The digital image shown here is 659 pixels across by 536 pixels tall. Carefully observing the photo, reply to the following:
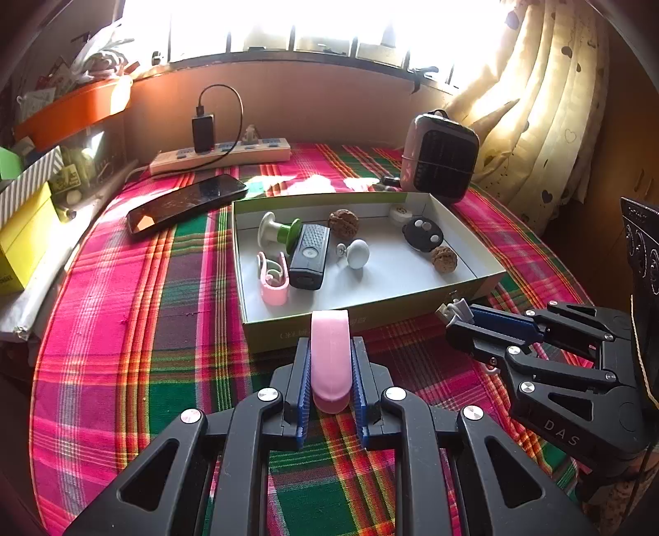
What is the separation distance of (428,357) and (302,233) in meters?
0.148

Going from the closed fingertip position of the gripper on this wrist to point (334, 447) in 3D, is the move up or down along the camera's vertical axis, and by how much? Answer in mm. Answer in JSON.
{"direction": "down", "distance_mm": 64}

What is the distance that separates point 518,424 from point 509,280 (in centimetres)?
18.4

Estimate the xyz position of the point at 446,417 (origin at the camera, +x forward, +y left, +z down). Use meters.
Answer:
(0.068, -0.038, 0.045)

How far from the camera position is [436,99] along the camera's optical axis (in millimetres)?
496

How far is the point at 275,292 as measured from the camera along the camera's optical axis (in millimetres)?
181

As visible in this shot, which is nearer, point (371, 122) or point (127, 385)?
point (127, 385)

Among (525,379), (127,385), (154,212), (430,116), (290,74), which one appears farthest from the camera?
(290,74)

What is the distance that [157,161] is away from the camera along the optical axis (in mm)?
338

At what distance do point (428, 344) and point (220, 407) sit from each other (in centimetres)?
15.8

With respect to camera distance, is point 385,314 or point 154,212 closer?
point 385,314

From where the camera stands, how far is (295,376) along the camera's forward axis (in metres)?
0.090

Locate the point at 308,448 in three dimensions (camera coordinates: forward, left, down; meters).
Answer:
(0.125, 0.012, 0.098)

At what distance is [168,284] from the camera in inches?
7.59

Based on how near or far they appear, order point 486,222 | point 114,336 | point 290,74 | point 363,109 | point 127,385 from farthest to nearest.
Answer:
point 363,109, point 290,74, point 486,222, point 114,336, point 127,385

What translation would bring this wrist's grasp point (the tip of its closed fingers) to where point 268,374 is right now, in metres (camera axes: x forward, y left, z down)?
(0.024, 0.040, 0.027)

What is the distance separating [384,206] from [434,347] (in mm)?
177

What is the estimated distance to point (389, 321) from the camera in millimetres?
187

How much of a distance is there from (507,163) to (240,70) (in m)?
0.795

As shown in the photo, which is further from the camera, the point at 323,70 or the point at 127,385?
the point at 323,70

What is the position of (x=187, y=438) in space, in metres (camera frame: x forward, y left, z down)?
(0.054, 0.040, 0.045)

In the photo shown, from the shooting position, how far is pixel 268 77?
0.407 m

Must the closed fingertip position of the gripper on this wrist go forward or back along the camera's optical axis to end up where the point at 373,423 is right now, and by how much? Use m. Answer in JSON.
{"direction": "back", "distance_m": 0.060}

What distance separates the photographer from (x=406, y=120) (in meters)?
0.535

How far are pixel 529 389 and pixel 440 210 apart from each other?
0.251 m

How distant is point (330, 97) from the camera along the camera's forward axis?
46.9 centimetres

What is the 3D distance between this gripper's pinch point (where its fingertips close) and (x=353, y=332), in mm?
54
